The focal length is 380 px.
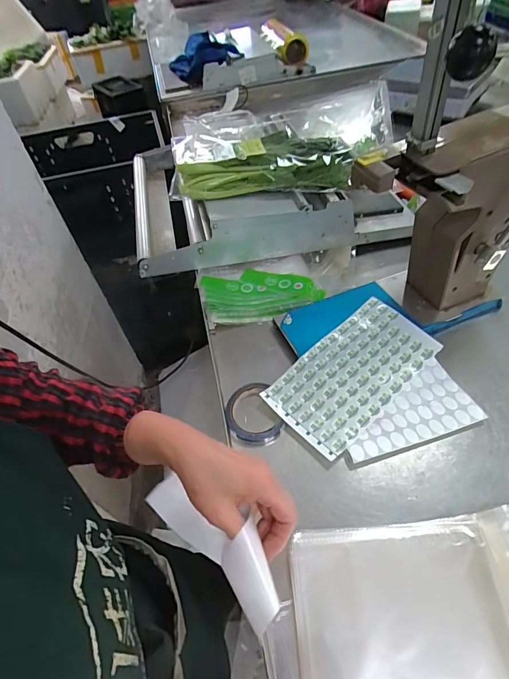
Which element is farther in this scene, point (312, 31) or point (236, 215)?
point (312, 31)

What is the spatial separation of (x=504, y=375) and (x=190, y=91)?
3.157 feet

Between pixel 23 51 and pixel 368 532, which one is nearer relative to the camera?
pixel 368 532

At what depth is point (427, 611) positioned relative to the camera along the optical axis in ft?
1.27

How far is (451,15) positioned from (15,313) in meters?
0.77

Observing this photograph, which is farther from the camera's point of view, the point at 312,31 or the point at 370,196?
the point at 312,31

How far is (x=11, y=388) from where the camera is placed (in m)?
0.34

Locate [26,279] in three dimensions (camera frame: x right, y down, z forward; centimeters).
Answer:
(-45.6, -12.0, 75.9)

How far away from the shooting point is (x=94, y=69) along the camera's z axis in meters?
1.52

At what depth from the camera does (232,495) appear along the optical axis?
330 mm

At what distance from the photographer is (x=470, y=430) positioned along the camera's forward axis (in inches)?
20.71

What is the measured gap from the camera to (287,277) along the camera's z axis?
2.283ft

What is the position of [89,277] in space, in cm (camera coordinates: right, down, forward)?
(-44.0, -16.5, 101.6)

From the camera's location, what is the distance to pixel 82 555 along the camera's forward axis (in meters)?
0.28

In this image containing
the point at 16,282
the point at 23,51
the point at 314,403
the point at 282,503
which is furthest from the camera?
the point at 23,51

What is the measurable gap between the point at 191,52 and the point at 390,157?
30.02 inches

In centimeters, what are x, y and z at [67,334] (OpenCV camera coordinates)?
(-43.8, -1.1, 89.2)

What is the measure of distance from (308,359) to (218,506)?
1.007 ft

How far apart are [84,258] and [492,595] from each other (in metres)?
1.05

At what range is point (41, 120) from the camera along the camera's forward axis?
1764 millimetres

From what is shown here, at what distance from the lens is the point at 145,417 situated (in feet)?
1.18

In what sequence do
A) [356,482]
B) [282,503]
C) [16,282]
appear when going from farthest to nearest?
[16,282], [356,482], [282,503]

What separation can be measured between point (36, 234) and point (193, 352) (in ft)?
2.01
